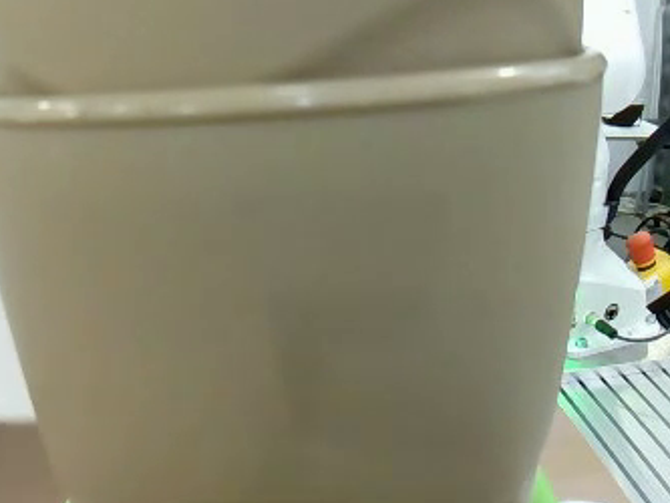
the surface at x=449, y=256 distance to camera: 6.5 centimetres.
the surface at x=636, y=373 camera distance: 82.5 centimetres.
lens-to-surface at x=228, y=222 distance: 6.0 centimetres.
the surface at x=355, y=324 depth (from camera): 6.5 centimetres.
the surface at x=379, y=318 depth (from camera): 6.5 centimetres.
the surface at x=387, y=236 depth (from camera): 6.2 centimetres.
